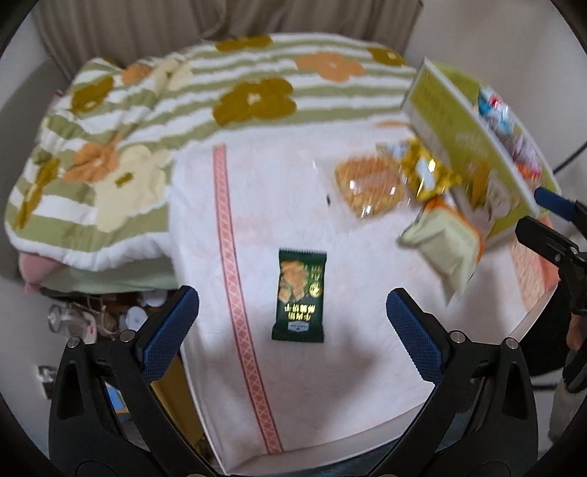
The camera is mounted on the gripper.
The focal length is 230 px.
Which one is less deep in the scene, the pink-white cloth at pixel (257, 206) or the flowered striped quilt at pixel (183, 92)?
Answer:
The pink-white cloth.
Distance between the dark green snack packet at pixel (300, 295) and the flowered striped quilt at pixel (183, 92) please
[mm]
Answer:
811 millimeters.
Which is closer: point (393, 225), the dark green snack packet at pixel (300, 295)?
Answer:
The dark green snack packet at pixel (300, 295).
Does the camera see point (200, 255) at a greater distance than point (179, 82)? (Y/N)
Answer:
N.
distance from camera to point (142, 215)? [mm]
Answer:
425 millimeters.
